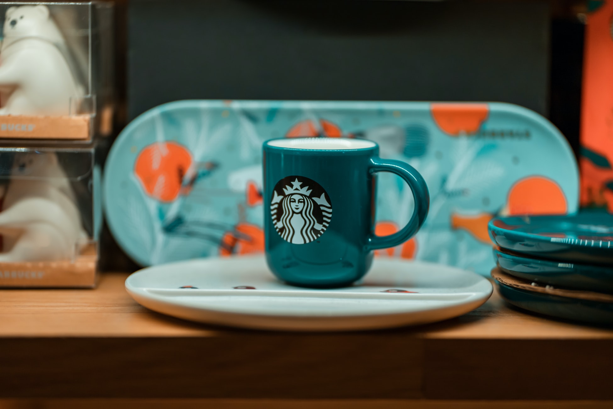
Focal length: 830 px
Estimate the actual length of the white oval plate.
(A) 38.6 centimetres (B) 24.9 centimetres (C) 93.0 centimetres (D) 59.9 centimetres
(B)

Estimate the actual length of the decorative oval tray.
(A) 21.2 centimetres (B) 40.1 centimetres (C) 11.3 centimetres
(B)

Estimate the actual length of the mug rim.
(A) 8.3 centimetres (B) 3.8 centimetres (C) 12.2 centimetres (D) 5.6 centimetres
(A)

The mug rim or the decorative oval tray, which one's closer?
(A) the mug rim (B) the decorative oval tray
(A)

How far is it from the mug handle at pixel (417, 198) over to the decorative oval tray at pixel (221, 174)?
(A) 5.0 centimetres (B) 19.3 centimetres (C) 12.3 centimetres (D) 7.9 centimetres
(B)

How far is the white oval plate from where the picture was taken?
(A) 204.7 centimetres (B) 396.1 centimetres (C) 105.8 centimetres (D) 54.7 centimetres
(D)

